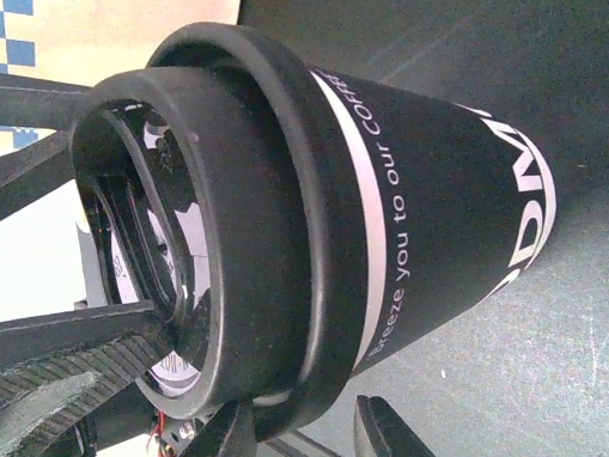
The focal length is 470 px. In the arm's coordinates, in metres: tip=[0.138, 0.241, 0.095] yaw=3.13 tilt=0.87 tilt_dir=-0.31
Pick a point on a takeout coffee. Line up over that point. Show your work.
Takeout coffee: at (430, 232)
Where the gripper would land: (522, 312)
Offset right in the image ≈ 0.015 m (as if seen from straight overhead; perspective puts the point's pixel left of the landing spot)
Offset up in the image ≈ 0.038 m
Image right, in the arm's axes = (cos(yaw), sin(yaw)) = (cos(3.13), sin(3.13)) = (-1.000, 0.012)
Image up, in the arm's axes = (-sin(yaw), cos(yaw)) = (-0.012, -1.000)
Move = offset right × image right + offset up × image up = 0.015 × (-1.000, 0.012) + 0.038 × (-0.012, -1.000) = (-0.015, -0.038) m
Target = tip + move = (0.138, 0.241) + (-0.015, -0.038) = (0.123, 0.203) m
Length of the move = √((-0.015)² + (-0.038)²) = 0.041 m
Lined up to begin with (within 0.02 m)? 0.041 ≥ 0.02, so no
